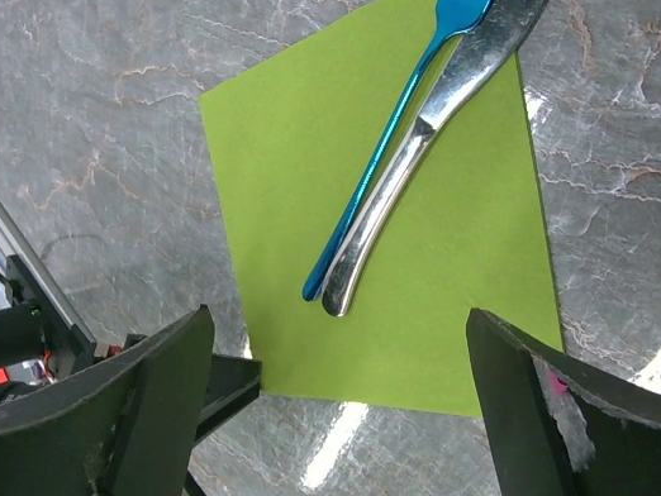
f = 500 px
Between the surface at 166,43 and the bright blue fork at 393,127, what's the distance? No need to be exact. Reply in plain English. roughly 194 mm
The surface at 342,90 is how far from the surface at 277,82? No need to be exact. Reply in plain English. I get 47 mm.
camera to the surface at 138,389 distance pls
No need to be exact. Reply in plain English. It's about 98 mm away.
How far off is the bright blue fork at 393,127 from whoever took this picture? No need to be exact. Reply in plain English. Around 229 mm.
Checking: how far is the surface at 480,96 from the surface at 138,389? No need to be exact. Reply in plain English. 171 mm or so.
